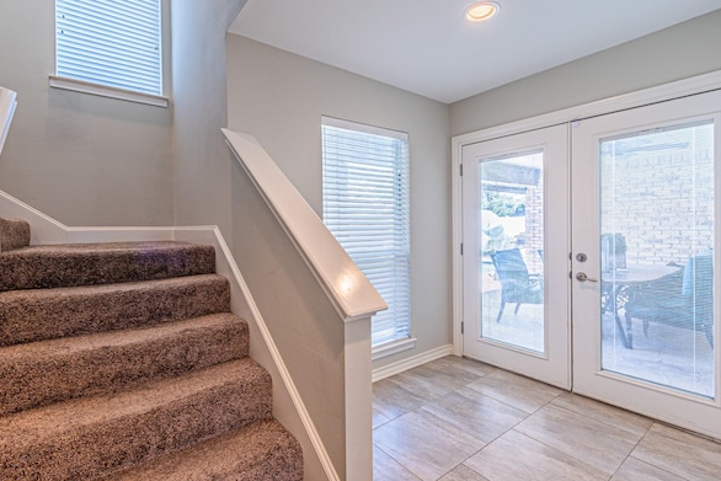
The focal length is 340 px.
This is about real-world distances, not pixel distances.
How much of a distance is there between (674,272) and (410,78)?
220 centimetres

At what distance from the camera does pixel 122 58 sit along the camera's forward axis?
262cm

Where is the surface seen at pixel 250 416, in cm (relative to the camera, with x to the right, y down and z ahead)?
(-48, 76, 147)

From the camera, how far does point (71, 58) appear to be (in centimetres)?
244

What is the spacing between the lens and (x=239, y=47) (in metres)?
2.00

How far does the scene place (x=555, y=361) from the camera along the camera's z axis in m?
2.69

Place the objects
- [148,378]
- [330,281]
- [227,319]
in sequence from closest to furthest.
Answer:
1. [330,281]
2. [148,378]
3. [227,319]

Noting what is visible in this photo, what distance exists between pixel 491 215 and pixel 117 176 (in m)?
3.09

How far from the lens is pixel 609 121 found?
2391 mm

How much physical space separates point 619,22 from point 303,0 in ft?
6.07

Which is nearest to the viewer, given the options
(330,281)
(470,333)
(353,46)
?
(330,281)

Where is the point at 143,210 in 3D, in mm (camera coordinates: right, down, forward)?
(-1777, -241, 2745)

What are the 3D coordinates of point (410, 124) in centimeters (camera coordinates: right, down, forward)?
(42, -100, 299)

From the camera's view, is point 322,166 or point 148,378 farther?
point 322,166

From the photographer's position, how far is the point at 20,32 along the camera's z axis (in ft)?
7.43

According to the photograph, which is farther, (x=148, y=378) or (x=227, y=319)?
(x=227, y=319)

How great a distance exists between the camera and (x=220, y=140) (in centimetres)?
203

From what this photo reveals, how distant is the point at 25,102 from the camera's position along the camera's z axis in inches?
89.6

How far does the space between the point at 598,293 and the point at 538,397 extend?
858 mm

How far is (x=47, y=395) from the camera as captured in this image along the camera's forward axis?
123 cm

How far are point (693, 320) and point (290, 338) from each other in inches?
93.7

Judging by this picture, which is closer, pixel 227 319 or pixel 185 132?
pixel 227 319

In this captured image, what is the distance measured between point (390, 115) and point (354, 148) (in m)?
0.49
